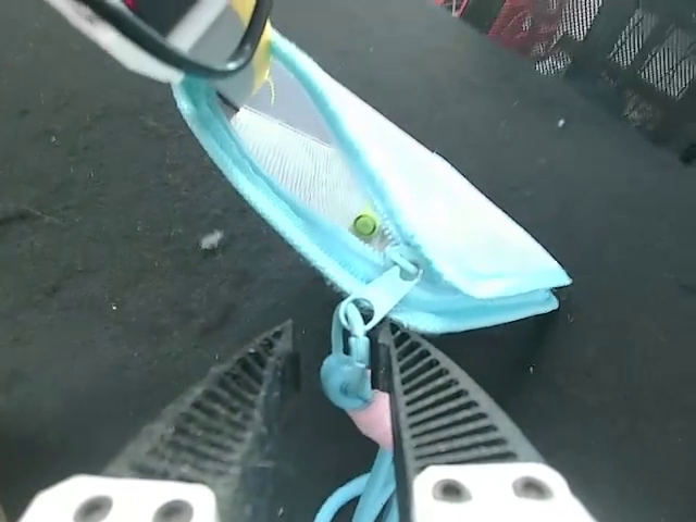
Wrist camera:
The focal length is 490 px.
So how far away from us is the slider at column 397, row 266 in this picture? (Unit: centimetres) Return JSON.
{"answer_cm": 15.0}
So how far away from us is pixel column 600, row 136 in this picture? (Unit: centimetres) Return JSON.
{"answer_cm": 39.5}
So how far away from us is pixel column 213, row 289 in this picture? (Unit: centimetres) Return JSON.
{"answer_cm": 26.0}
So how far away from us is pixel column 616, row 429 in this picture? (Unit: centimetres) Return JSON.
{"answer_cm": 24.3}
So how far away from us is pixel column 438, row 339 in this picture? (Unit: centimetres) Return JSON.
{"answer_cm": 26.0}
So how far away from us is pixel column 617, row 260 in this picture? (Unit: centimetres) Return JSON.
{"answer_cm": 31.4}
